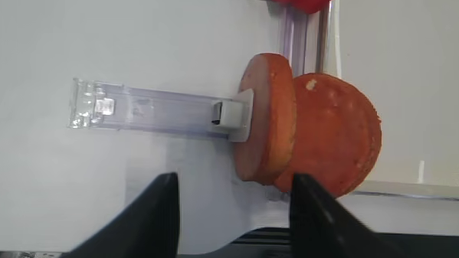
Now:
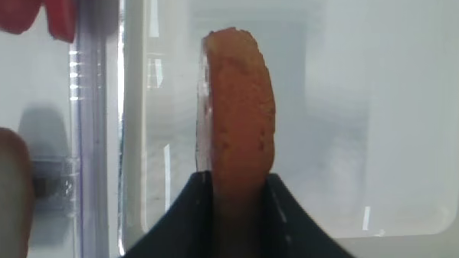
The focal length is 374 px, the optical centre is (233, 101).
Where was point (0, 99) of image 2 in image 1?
[232, 55]
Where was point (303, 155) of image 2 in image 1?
[418, 117]
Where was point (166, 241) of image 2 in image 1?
on the gripper
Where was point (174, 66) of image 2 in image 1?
[341, 46]
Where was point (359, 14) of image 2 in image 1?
[450, 27]
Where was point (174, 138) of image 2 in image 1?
hidden
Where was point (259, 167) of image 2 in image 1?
moved
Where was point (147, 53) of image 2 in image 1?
[327, 35]
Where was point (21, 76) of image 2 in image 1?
[247, 42]
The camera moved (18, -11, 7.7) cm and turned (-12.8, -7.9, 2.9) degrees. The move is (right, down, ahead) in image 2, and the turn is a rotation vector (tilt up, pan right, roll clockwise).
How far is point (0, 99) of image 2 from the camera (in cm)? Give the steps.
Same point in image 1: (232, 55)
Lens distortion: small
Corrected for the turn = (232, 55) rotated by (12.8, 7.9, -2.9) degrees = (281, -36)
Shift in x = 281 - 0 = 281 px
Pixels from centre = 281 - 233 = 48 px
Depth = (focal length * move right - pixels from centre * move ahead) / shift = (374 * 18 - 48 * 7.7) / 281 = (6732 - 369.6) / 281 = 6362.4 / 281 = 22.6 cm
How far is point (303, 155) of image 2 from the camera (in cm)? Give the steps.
Same point in image 1: (418, 117)
Lens distortion: small
Corrected for the turn = (418, 117) rotated by (12.8, 7.9, -2.9) degrees = (490, 18)
Shift in x = 490 - 303 = 187 px
Pixels from centre = 490 - 233 = 257 px
Depth = (focal length * move right - pixels from centre * move ahead) / shift = (374 * 18 - 257 * 7.7) / 187 = (6732 - 1978.9) / 187 = 4753.1 / 187 = 25.4 cm
